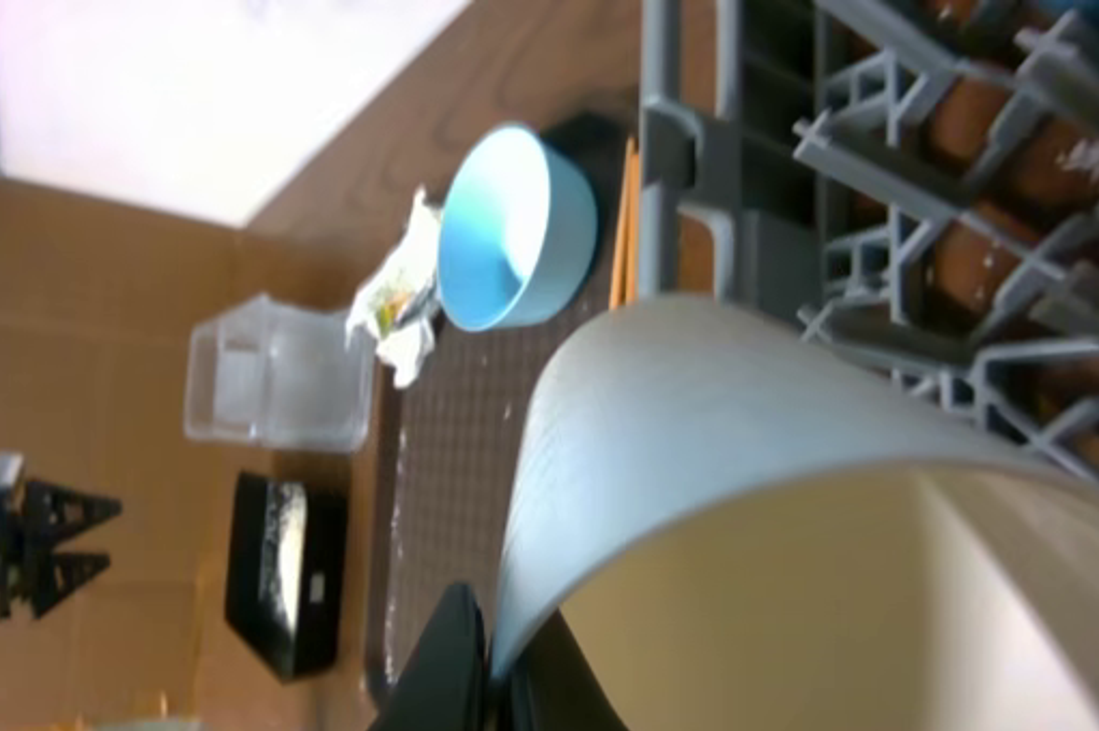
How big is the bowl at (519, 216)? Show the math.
Physical size ≈ 11.2 cm
Edges: (513, 326), (524, 128)
Apparent size = √((524 - 513)² + (326 - 128)²) = 198 px
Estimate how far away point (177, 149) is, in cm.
90.9
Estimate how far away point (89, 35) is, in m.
0.669
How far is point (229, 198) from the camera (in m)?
1.074
